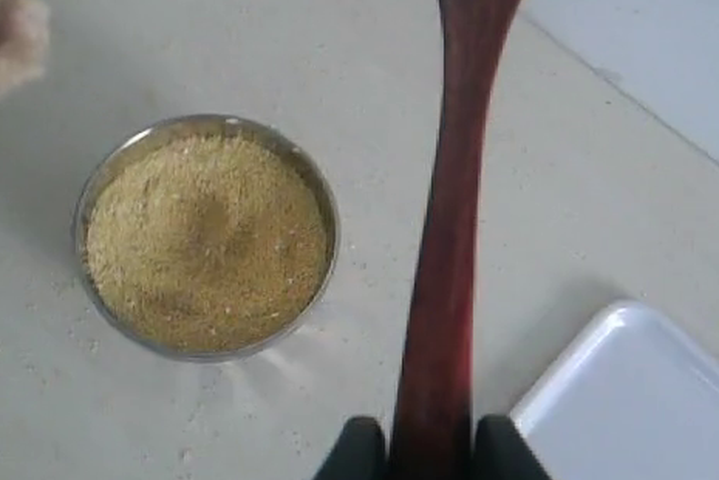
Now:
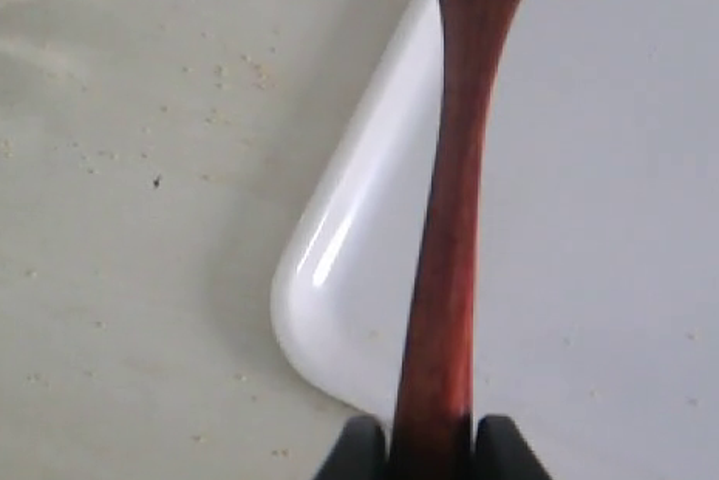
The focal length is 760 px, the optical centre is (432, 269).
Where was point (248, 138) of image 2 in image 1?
hidden
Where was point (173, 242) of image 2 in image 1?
out of view
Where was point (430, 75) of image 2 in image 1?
hidden
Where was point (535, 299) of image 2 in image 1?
out of view
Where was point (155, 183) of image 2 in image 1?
hidden
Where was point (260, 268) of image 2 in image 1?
out of view
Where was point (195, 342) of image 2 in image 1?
out of view
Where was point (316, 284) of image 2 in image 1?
out of view
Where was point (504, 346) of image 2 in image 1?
out of view
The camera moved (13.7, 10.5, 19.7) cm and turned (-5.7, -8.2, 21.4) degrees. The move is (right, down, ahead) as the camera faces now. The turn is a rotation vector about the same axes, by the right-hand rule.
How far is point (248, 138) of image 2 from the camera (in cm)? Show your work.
Same point in image 1: hidden, so can't triangulate
Depth by eye ≈ 26.3 cm
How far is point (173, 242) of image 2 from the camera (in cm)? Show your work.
Same point in image 1: out of view, so can't triangulate
Depth by eye ≈ 25.4 cm
